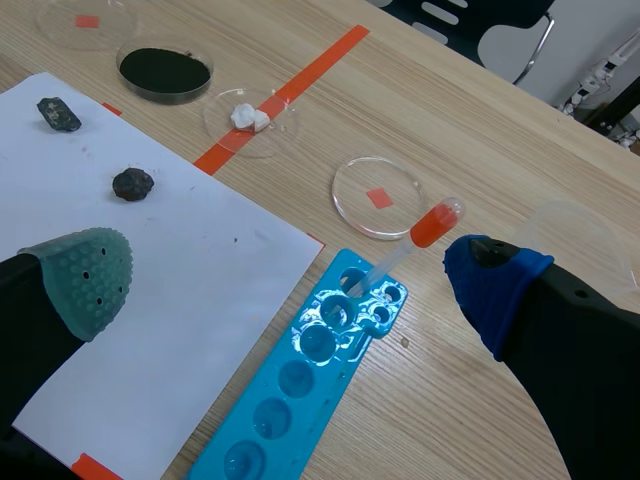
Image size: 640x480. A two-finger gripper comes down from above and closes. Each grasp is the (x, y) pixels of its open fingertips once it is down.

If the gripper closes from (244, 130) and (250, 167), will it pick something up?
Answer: No

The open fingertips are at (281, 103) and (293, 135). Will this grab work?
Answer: No

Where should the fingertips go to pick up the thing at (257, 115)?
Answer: [[237, 142], [246, 101]]

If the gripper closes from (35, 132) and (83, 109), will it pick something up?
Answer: Yes

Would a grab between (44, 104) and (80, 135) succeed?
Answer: Yes

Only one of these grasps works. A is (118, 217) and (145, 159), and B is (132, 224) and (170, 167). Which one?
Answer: A

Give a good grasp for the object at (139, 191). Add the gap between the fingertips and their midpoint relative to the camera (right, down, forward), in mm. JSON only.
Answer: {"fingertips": [[128, 210], [138, 166]], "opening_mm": 43, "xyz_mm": [-151, -40, 304]}

